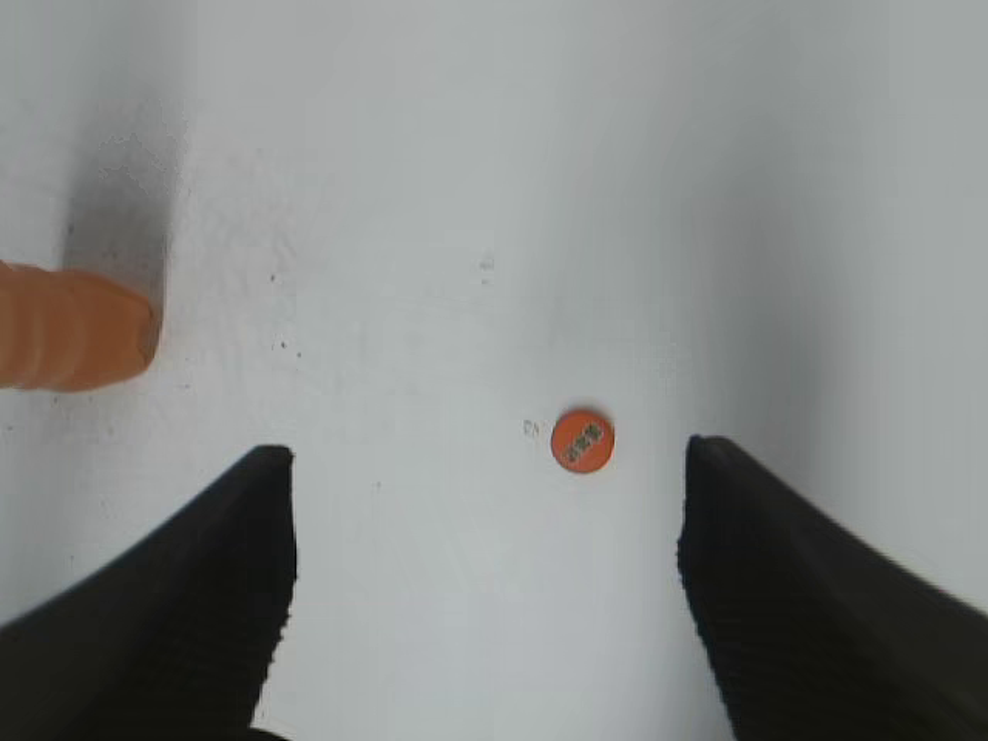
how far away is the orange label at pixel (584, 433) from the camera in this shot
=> 34.6 cm
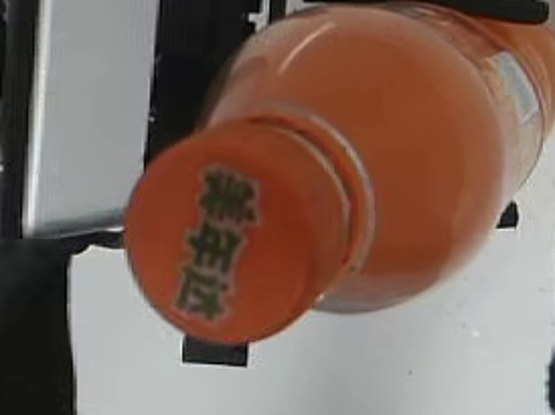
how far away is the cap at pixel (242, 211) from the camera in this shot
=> 13.2 cm
